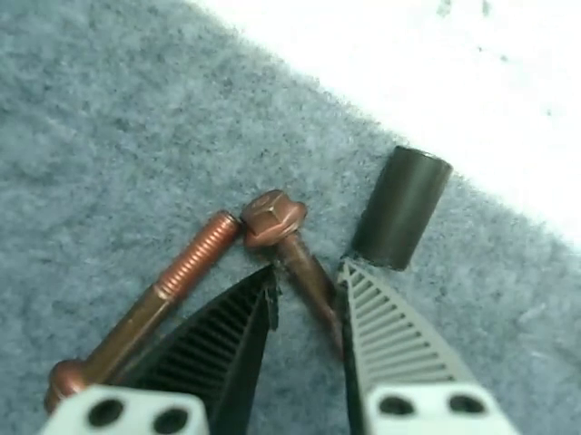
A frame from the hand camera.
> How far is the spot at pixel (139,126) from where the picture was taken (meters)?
0.116 meters, roughly.
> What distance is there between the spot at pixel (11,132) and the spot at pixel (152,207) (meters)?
Approximately 0.042 meters.
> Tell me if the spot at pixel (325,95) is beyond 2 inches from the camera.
yes
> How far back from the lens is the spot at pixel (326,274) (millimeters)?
Maybe 130 millimeters.
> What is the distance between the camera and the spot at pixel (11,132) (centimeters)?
About 11.1 centimeters.
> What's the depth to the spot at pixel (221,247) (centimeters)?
I'd say 12.0 centimeters.
